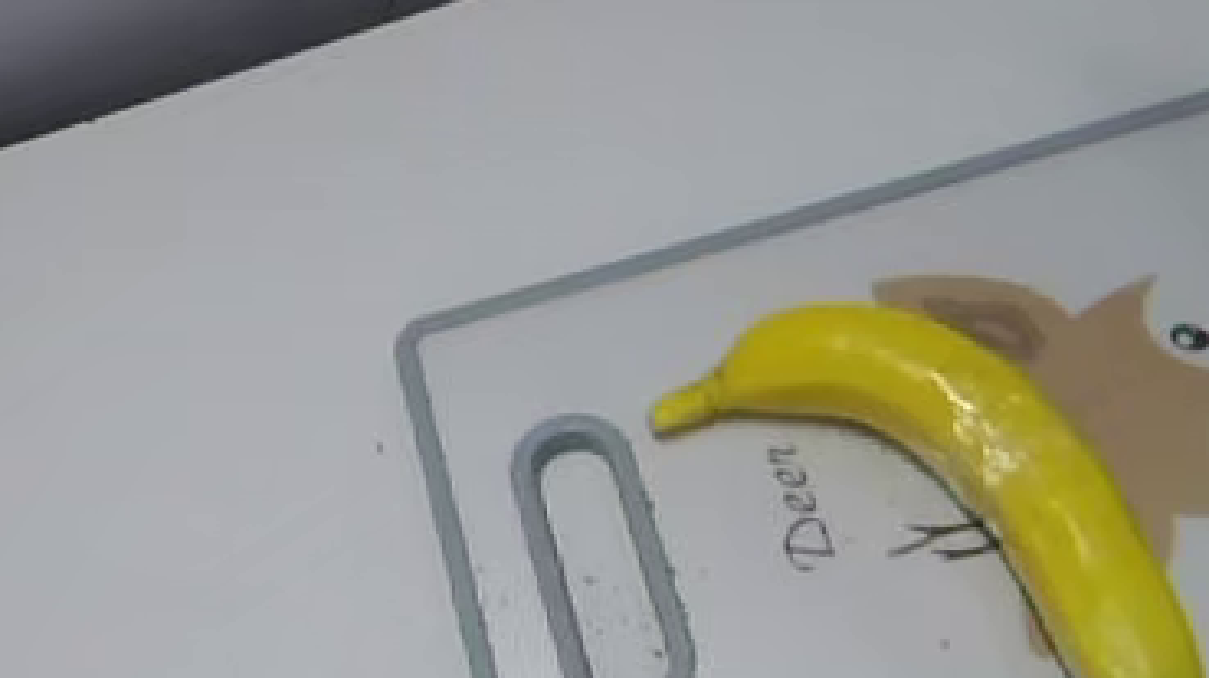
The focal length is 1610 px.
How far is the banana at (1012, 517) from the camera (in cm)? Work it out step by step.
Real size ≈ 15.5 cm
Edges: (744, 338), (1193, 639)
Size in the image = √((1193 - 744)² + (639 - 338)²) = 541 px
Distance = focal length × real size / size in the image = 1610 × 15.5 / 541 = 46.1 cm
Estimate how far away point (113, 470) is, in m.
0.560
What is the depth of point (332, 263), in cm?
58.3
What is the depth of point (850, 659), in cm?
46.9
